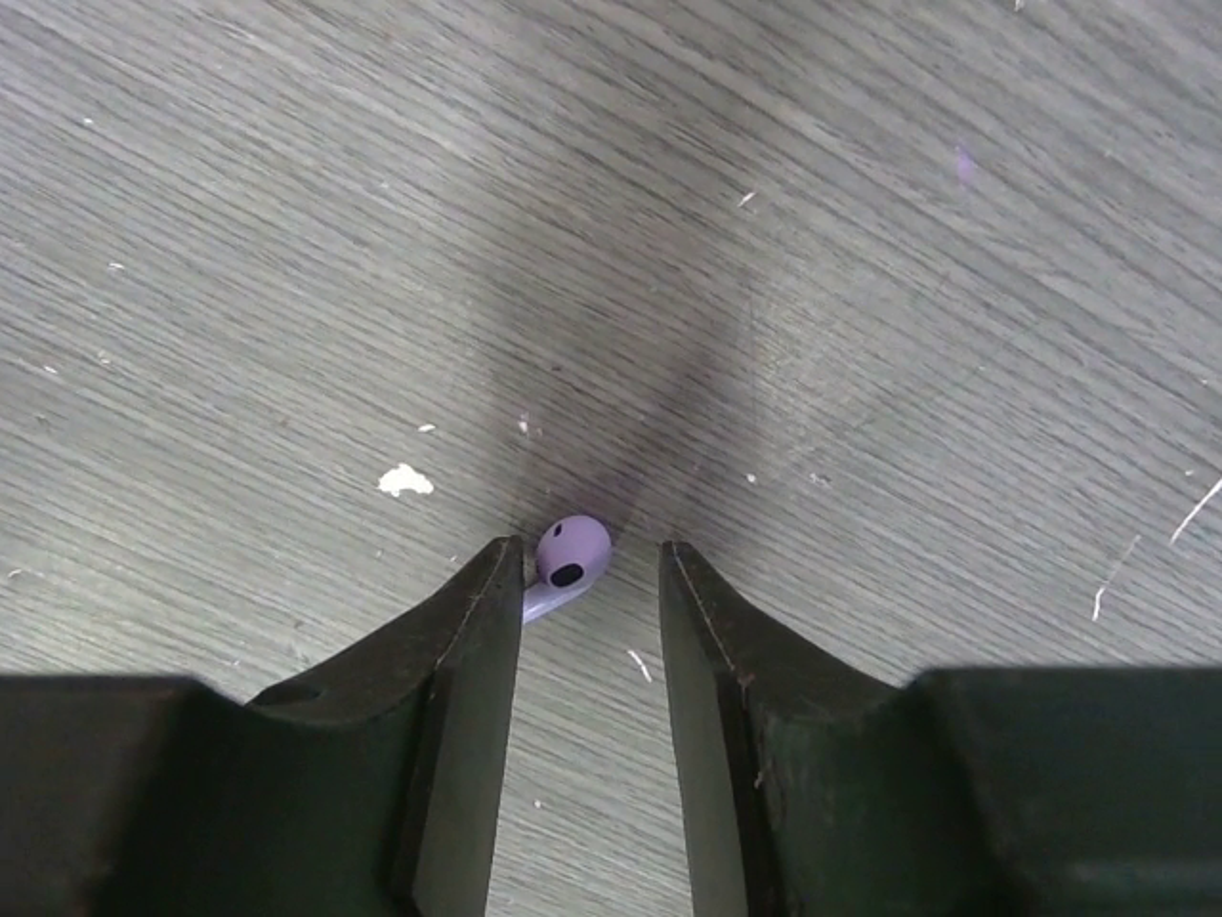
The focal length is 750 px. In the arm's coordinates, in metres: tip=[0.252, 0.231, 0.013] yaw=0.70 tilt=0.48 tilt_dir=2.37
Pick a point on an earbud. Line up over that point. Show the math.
Earbud: pixel (575, 549)
Going straight down, the gripper lands at: (589, 556)
Error right in the image ≈ -0.002 m
Error up in the image ≈ 0.004 m
Image right, in the arm's axes = (cos(yaw), sin(yaw)) = (cos(0.70), sin(0.70)) = (0.765, 0.644)
Image up, in the arm's axes = (-sin(yaw), cos(yaw)) = (-0.644, 0.765)
Move = error right × image right + error up × image up = -0.002 × (0.765, 0.644) + 0.004 × (-0.644, 0.765) = (-0.004, 0.002) m
Goal = tip + move = (0.252, 0.231) + (-0.004, 0.002) = (0.248, 0.233) m
Distance to move = √((-0.004)² + 0.002²) = 0.004 m
Lined up to begin with (within 0.02 m)? 0.004 < 0.02, so yes
